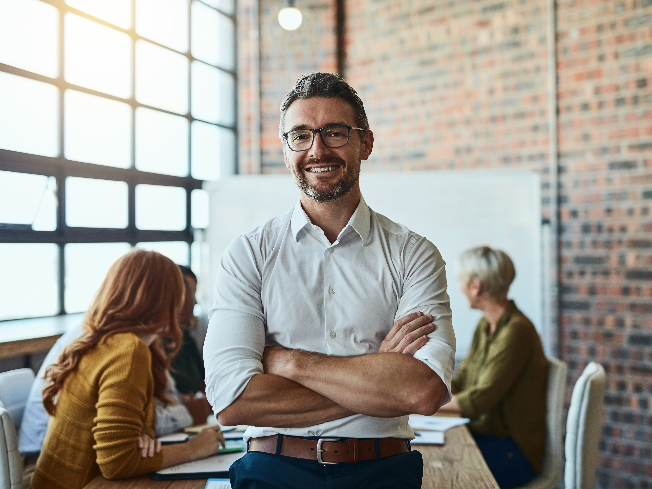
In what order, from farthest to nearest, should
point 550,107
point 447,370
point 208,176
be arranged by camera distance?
point 208,176 > point 550,107 > point 447,370

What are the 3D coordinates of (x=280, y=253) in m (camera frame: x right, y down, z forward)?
(-0.13, 0.03, 1.61)

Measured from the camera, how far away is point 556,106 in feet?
13.1

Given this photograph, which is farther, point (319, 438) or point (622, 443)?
point (622, 443)

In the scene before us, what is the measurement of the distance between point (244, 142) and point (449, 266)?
7.03ft

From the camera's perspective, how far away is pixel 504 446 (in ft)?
8.16

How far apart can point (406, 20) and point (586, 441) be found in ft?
11.3

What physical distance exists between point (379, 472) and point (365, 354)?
29 cm

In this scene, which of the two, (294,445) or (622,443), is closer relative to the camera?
(294,445)

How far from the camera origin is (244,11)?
4.86 meters

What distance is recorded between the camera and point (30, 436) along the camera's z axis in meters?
2.19

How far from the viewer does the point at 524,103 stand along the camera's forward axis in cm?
411

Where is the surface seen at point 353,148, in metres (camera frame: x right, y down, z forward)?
(0.08, -0.28, 1.63)

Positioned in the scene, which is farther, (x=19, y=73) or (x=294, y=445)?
(x=19, y=73)

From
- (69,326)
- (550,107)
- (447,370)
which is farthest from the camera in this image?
(550,107)

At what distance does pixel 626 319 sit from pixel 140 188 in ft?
11.4

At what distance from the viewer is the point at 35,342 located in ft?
9.71

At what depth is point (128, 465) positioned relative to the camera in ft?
5.49

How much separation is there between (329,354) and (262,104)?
11.9 ft

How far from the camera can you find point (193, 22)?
15.2ft

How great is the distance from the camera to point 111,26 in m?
3.96

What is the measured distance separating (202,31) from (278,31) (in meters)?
0.63

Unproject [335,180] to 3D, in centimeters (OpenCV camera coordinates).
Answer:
(3, -18, 161)
